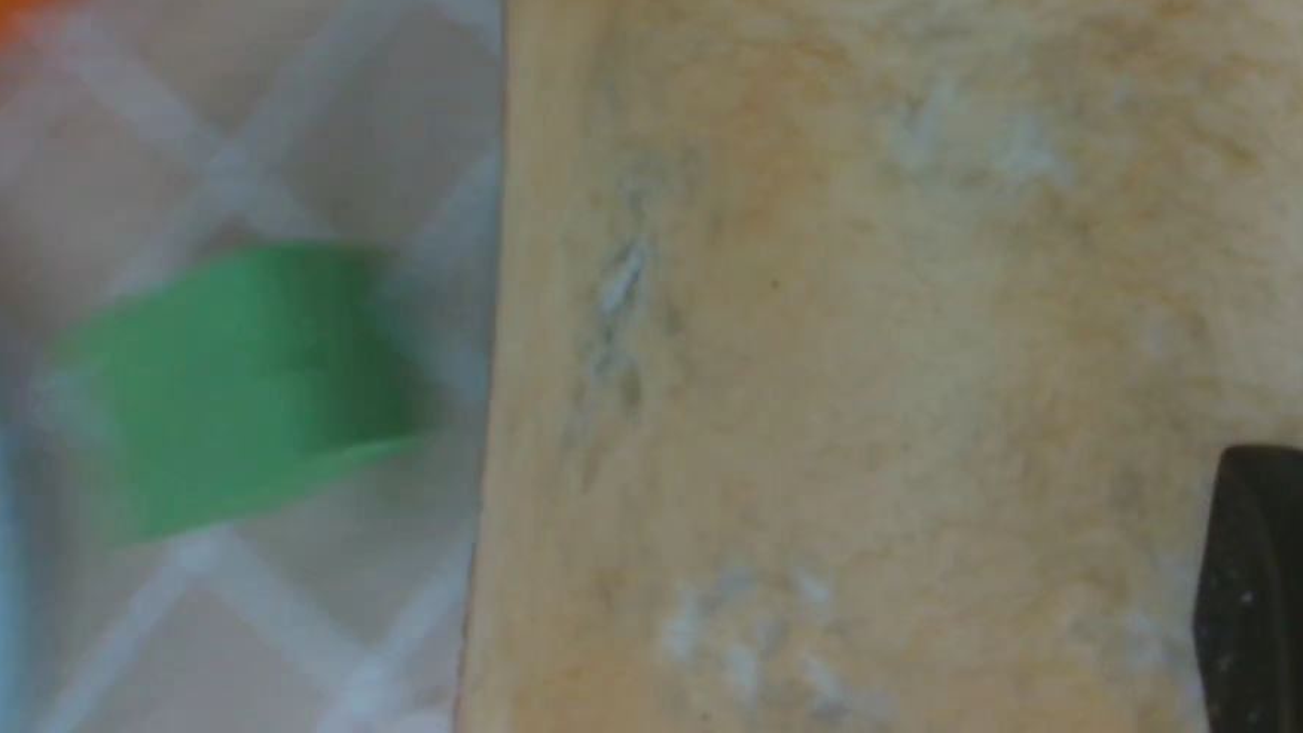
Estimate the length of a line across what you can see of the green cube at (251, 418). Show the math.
Real size ~ 4.0 cm
Edge pixels: (187, 271), (287, 500)
Size in pixels = sqrt((287 - 187)**2 + (500 - 271)**2) = 250 px
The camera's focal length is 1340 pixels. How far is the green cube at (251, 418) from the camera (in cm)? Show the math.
Distance = focal length * real size / size in pixels = 1340 * 4.0 / 250 = 21.4 cm
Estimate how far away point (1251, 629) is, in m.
0.100
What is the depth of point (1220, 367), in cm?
12.1
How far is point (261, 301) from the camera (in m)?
0.214
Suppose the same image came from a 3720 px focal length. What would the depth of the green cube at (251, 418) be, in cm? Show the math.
Distance = focal length * real size / size in pixels = 3720 * 4.0 / 250 = 59.5 cm
